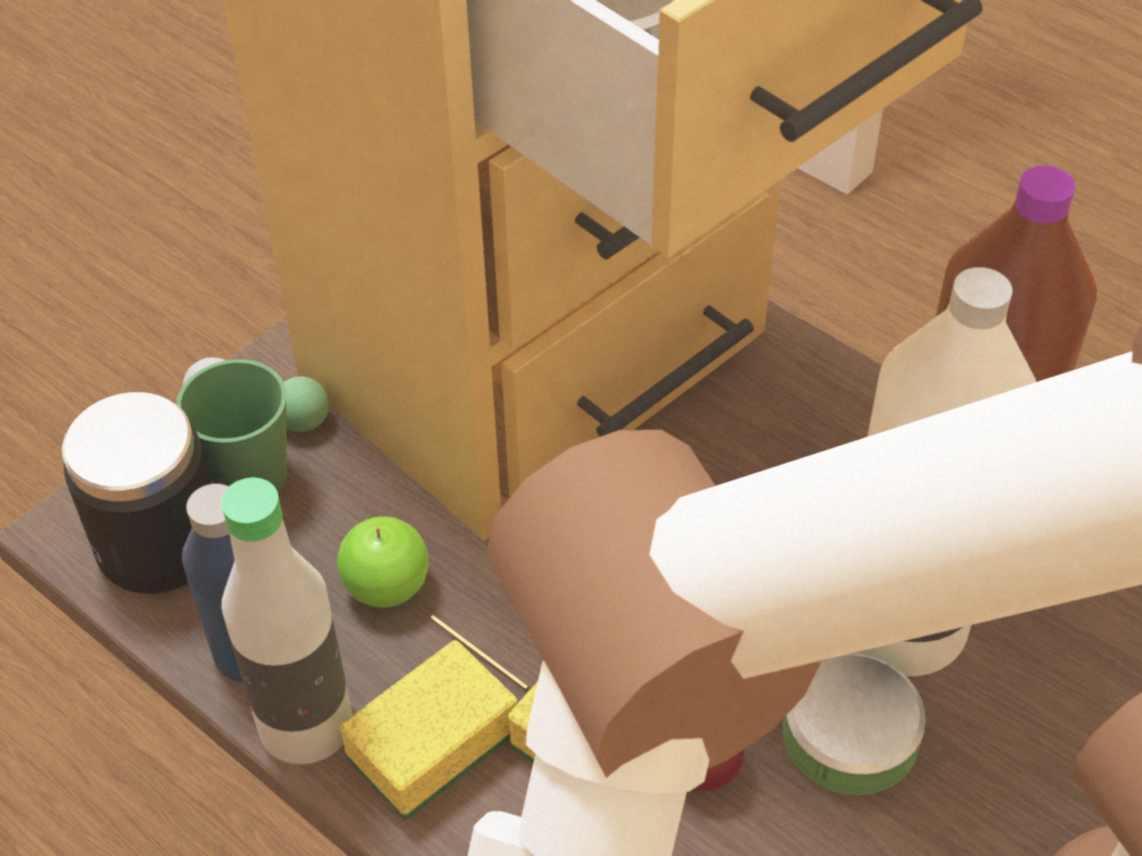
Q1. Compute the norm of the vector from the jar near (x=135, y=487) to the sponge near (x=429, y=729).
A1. Around 23.7 centimetres

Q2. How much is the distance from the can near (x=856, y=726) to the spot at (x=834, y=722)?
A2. Around 1.3 centimetres

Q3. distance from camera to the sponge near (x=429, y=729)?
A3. Around 103.9 centimetres

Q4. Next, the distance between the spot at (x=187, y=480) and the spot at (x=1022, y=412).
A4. Around 62.8 centimetres

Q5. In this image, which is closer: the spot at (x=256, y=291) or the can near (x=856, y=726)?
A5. The can near (x=856, y=726)

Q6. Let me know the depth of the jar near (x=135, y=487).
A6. Around 106.7 centimetres

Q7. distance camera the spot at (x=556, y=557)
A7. Around 72.3 centimetres

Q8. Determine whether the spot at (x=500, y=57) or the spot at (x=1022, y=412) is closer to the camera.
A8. The spot at (x=1022, y=412)

